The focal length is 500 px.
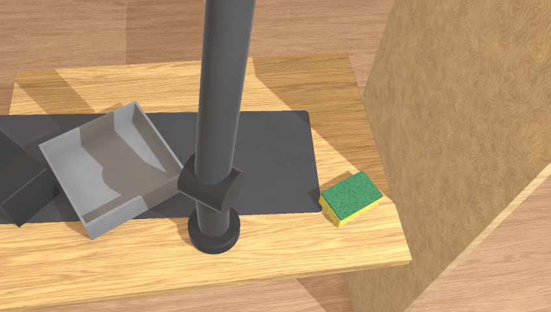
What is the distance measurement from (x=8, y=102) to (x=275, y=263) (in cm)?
163.8

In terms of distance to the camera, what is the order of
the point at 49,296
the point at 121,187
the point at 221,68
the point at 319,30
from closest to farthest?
the point at 221,68 → the point at 49,296 → the point at 121,187 → the point at 319,30

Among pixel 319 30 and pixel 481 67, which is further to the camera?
pixel 319 30

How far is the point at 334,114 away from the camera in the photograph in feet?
3.718

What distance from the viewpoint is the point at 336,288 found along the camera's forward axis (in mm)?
1735

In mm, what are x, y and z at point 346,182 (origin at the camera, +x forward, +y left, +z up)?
(992, -141, -52)

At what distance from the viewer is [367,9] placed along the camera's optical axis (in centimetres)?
255.1

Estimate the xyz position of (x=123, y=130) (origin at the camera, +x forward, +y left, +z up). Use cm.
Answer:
(106.2, 32.2, 5.4)

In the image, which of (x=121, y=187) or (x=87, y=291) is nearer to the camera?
(x=87, y=291)

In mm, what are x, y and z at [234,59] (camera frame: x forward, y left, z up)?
(596, 48, 115)

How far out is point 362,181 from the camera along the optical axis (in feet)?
3.266

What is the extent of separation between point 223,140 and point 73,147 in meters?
0.471

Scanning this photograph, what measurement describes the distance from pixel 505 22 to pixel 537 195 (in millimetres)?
1492

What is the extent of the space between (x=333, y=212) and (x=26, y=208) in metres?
0.568

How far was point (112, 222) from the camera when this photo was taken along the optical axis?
0.924 m

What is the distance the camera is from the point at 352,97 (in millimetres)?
1164

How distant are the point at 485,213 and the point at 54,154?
815 millimetres

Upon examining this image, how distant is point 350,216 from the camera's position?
3.162 feet

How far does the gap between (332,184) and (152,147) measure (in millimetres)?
381

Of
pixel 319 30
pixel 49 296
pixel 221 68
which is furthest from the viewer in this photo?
pixel 319 30

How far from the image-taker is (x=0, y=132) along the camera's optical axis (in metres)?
0.933

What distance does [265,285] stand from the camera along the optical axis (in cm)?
172.3
